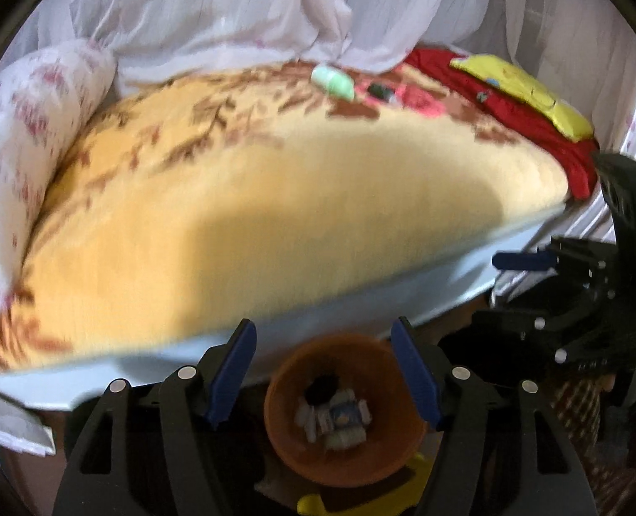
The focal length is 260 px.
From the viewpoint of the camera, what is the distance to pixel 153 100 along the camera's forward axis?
15.39 inches

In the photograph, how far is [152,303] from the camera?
0.148 meters

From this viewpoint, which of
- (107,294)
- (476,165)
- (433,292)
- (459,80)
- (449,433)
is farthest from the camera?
(459,80)

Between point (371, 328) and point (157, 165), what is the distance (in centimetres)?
43.2

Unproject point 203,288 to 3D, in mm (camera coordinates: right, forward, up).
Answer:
(-77, 159, -21)

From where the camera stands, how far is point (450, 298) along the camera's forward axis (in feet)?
1.811

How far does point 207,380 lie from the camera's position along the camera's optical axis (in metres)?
0.073

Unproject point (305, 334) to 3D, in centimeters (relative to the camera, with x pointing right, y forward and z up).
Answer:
(-1.8, 35.6, -10.9)

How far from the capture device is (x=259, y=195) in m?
0.186

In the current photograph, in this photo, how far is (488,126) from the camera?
1.317 feet

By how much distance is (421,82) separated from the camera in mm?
524

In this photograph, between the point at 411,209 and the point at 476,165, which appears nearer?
the point at 411,209

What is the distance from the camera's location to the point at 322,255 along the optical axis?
17.9cm

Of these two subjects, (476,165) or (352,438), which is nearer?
(476,165)

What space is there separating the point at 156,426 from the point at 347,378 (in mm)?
518

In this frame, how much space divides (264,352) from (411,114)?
0.467 metres

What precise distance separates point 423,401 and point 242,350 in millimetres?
73

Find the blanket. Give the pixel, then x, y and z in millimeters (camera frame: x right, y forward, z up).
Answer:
(282, 223), at (-25, 175, 24)
